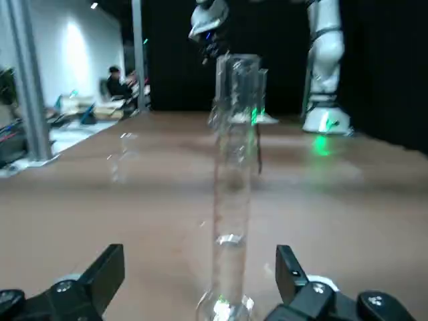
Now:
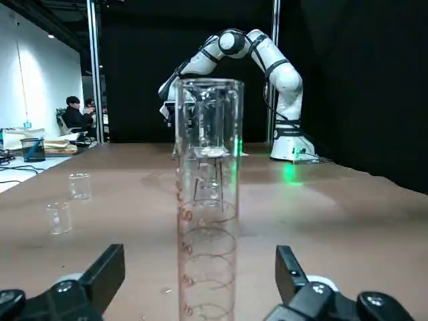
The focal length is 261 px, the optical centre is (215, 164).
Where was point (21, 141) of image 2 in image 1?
[76, 106]
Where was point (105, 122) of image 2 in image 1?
[146, 91]
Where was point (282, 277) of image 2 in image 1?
on the gripper
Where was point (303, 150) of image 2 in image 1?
[337, 122]
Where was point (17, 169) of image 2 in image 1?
[74, 131]
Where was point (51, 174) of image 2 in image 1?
[103, 136]
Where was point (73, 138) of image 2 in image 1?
[118, 105]
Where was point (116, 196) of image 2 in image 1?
[159, 156]
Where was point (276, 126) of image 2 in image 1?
[311, 97]
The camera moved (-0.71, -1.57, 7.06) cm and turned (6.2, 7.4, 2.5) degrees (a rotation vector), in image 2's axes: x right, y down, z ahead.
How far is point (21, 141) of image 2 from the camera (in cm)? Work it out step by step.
Match in image 1: (76, 106)
Lens distortion: small
With the camera's turn undone = (76, 106) rotated by (-6.2, -7.4, -2.5) degrees = (30, 139)
Disparity in x = 30 − 21 = 9 px, too small to triangulate
Depth by eye ≈ 120.5 cm
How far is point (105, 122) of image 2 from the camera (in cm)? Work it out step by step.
Match in image 1: (146, 91)
Lens distortion: small
With the camera's turn undone = (146, 91) rotated by (-6.2, -7.4, -2.5) degrees = (108, 122)
Disparity in x = 108 − 105 = 3 px, too small to triangulate
Depth by eye ≈ 170.8 cm
